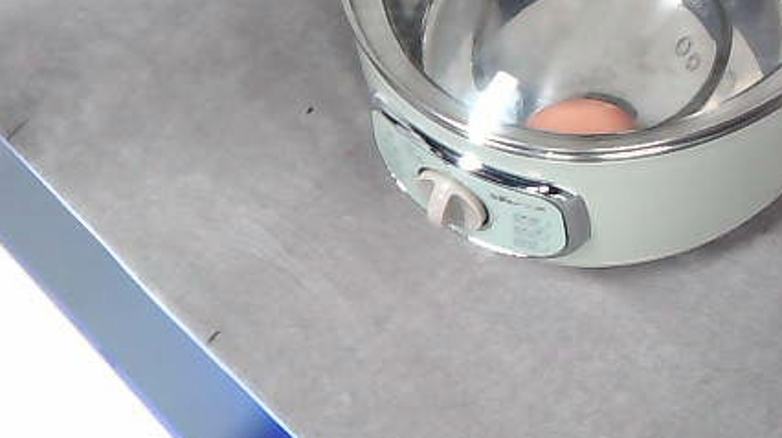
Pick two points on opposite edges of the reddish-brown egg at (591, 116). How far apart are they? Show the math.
True size ≈ 5.3 cm
Edges: (533, 116), (632, 116)
Apparent size = 632 − 533 = 99 px
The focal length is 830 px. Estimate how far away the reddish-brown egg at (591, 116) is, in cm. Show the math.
Distance from the camera = focal length × true size / apparent size = 830 × 5.3 / 99 = 44.4 cm
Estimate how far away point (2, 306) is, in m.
0.521
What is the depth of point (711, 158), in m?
0.339
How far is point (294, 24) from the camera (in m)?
0.551
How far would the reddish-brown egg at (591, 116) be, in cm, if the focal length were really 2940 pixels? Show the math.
Distance from the camera = focal length × true size / apparent size = 2940 × 5.3 / 99 = 157.4 cm
